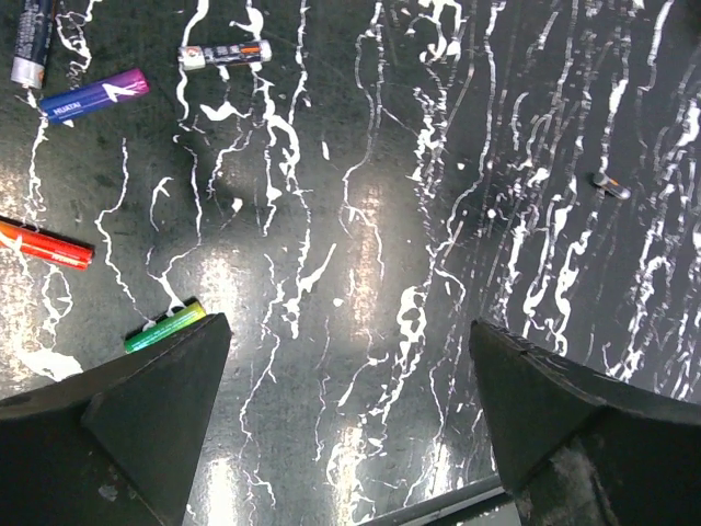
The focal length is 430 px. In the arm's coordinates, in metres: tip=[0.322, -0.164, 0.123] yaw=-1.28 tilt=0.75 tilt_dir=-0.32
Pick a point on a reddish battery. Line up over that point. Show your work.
Reddish battery: at (39, 246)
Spot straight below the gripper: (256, 252)
Offset right in the picture ≈ -0.101 m
Offset up in the picture ≈ 0.015 m
Picture right, in the arm's axes = (cos(yaw), sin(yaw)) = (cos(-1.28), sin(-1.28)) = (0.287, -0.958)
Picture up, in the arm's axes = (-sin(yaw), cos(yaw)) = (0.958, 0.287)
Move = offset right · picture right + offset up · picture up = -0.101 · (0.287, -0.958) + 0.015 · (0.958, 0.287) = (-0.015, 0.101) m
Goal = tip + move = (0.322, -0.164) + (-0.015, 0.101) = (0.307, -0.063) m
Distance to move = √((-0.015)² + 0.101²) = 0.102 m
Lined up already (within 0.02 m)? 0.102 ≥ 0.02, so no
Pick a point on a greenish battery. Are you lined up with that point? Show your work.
Greenish battery: at (191, 311)
Spot straight below the gripper: (256, 252)
Offset right in the picture ≈ -0.039 m
Offset up in the picture ≈ -0.027 m
Picture right, in the arm's axes = (cos(yaw), sin(yaw)) = (cos(-1.28), sin(-1.28)) = (0.287, -0.958)
Picture up, in the arm's axes = (-sin(yaw), cos(yaw)) = (0.958, 0.287)
Move = offset right · picture right + offset up · picture up = -0.039 · (0.287, -0.958) + (-0.027) · (0.958, 0.287) = (-0.037, 0.030) m
Goal = tip + move = (0.322, -0.164) + (-0.037, 0.030) = (0.285, -0.134) m
Distance to move = √((-0.037)² + 0.030²) = 0.048 m
Lined up (within 0.02 m)? 0.048 ≥ 0.02, so no
